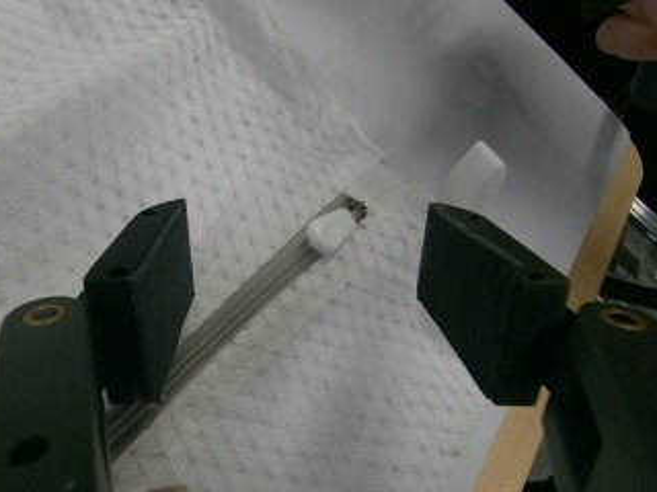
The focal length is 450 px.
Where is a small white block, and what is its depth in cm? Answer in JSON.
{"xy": [473, 173], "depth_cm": 15.3}
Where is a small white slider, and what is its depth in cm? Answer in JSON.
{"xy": [331, 232], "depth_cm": 15.2}
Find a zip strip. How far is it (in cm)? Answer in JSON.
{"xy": [253, 294], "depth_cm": 13.7}
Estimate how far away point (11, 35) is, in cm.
13.8
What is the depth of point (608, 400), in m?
0.058
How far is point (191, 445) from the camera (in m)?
0.115
